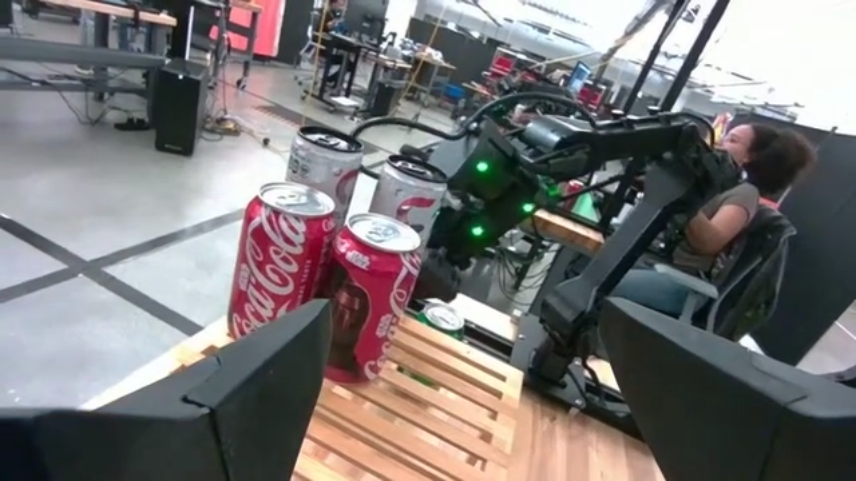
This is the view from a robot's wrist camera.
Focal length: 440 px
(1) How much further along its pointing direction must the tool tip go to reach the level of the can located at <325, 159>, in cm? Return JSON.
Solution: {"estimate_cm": 25.0}
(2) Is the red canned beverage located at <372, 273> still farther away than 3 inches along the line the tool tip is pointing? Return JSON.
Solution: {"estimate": true}
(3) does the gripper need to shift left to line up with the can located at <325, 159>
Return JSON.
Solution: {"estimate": true}
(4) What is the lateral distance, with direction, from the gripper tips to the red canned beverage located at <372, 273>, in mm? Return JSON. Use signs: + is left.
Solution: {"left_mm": 49}
